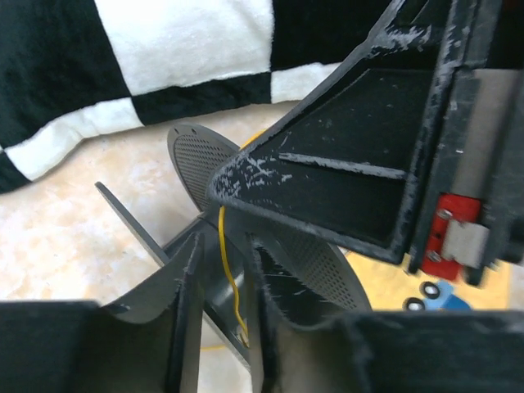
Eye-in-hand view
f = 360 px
what's the side-to-side gap from the fingers to the pillow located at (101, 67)
[A] left: 4.6 inches
[B] right: 4.6 inches
[A] left: 4.6 inches
Question for the scene: gripper goes 4 inches ahead in its facing direction — is the pillow still beyond it?
[A] Yes
[B] No
[A] Yes
